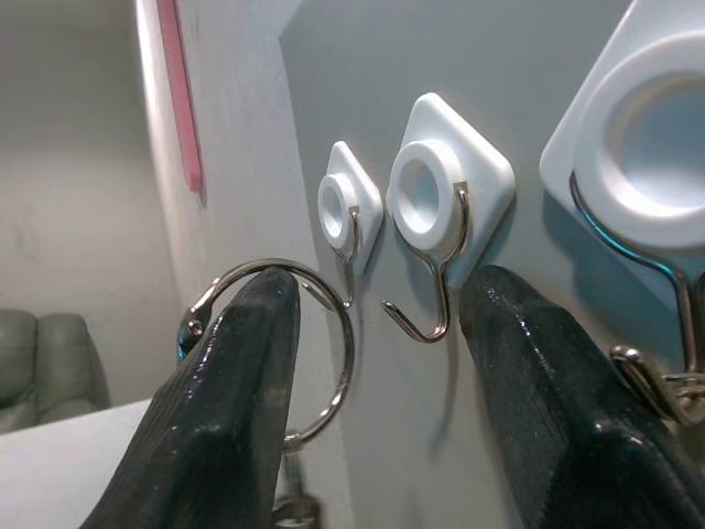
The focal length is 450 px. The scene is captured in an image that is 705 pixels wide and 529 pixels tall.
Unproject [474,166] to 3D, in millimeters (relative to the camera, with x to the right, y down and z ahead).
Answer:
(28, -21, 103)

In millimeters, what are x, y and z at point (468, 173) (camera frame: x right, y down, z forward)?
(27, -20, 104)

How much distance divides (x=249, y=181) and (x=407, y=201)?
23.4cm

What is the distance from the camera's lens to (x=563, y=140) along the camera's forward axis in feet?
0.262

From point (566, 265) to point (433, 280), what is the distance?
46 millimetres

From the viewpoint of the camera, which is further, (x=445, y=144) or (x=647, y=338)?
(x=445, y=144)

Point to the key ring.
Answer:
(349, 351)

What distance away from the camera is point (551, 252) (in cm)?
9.1

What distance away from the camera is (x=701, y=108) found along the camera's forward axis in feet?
0.196

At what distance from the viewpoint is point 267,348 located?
0.069 m

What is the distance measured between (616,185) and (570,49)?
1.16 inches

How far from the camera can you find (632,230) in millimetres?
67

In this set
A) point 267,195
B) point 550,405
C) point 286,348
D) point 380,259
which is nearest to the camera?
point 550,405

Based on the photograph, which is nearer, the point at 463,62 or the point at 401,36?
the point at 463,62

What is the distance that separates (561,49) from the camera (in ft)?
0.271

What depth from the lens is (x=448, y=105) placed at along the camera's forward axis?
0.372 ft

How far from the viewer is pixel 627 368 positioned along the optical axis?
0.063 meters

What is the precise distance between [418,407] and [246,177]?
0.818 ft
